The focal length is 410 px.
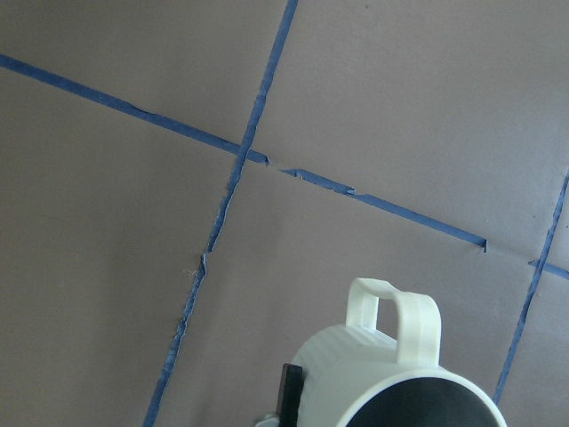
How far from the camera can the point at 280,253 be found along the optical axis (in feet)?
1.375

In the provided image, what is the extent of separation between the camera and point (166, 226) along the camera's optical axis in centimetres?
38.7

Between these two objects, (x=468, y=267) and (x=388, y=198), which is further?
(x=468, y=267)

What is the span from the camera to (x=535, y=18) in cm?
48.2

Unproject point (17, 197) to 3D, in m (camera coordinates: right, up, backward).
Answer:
(-0.228, 0.016, -0.352)

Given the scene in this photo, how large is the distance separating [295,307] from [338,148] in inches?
6.71

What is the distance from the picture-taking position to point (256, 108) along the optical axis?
15.82 inches

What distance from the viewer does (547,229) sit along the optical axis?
51.0 centimetres

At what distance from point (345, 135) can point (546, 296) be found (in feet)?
1.102

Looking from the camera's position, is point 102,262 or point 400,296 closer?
point 400,296

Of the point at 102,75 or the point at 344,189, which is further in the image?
the point at 344,189

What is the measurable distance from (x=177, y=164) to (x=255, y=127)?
83 millimetres

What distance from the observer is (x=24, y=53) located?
345 millimetres

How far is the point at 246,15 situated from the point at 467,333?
1.396 ft

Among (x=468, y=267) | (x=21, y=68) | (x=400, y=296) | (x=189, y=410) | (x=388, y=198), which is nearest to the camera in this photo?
(x=400, y=296)

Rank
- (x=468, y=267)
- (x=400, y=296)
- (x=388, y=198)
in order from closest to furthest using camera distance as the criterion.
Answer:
(x=400, y=296) < (x=388, y=198) < (x=468, y=267)

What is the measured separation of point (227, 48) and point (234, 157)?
4.00 inches

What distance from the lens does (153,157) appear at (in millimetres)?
379

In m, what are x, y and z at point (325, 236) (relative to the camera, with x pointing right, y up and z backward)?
(0.043, -0.021, -0.431)

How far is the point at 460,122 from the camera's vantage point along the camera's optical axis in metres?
0.465

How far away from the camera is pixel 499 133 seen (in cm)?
48.1

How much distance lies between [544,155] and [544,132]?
28 millimetres

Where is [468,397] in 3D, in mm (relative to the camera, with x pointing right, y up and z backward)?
(96, -94, -214)
